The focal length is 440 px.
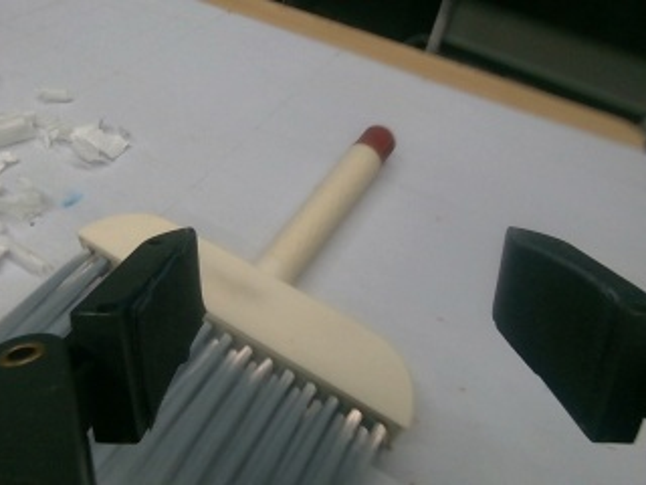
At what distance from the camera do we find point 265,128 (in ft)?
0.985

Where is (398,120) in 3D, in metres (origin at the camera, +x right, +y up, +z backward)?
(0.057, 0.093, -0.334)

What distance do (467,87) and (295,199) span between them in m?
0.251

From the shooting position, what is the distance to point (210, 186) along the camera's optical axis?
25.4 centimetres

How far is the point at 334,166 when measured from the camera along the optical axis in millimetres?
284

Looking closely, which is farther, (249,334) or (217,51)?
(217,51)

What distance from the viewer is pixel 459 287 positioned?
0.234 meters

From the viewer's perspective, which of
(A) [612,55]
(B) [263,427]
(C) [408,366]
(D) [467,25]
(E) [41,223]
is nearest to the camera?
(B) [263,427]

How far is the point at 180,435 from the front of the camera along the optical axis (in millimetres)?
152

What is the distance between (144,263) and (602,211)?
0.312 m

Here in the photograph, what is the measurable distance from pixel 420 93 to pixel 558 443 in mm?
275

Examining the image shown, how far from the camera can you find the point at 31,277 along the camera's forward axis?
19.8 cm

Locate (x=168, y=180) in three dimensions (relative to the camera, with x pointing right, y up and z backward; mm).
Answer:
(-90, 36, -253)

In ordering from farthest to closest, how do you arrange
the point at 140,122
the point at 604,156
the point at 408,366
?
1. the point at 604,156
2. the point at 140,122
3. the point at 408,366

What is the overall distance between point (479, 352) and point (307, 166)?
149mm

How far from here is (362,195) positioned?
0.888 ft

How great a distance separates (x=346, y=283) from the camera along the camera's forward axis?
0.733 ft

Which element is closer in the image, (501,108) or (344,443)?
(344,443)

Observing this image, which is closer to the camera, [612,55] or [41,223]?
[41,223]

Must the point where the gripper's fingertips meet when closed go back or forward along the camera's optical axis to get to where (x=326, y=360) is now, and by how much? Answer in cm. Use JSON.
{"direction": "forward", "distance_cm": 5.9}

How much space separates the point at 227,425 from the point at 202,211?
12.3 cm

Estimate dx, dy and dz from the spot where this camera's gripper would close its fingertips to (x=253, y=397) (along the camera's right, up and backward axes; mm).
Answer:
(-33, -51, -51)

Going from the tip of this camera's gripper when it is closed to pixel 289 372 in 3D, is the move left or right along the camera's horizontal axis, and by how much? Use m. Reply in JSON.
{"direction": "left", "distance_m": 0.019}

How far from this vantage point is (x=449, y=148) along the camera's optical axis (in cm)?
31.8

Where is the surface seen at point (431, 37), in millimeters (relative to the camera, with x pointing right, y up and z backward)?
(373, 709, -1518)

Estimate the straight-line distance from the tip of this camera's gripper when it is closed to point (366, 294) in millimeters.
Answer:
112

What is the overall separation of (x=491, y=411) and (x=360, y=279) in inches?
3.32
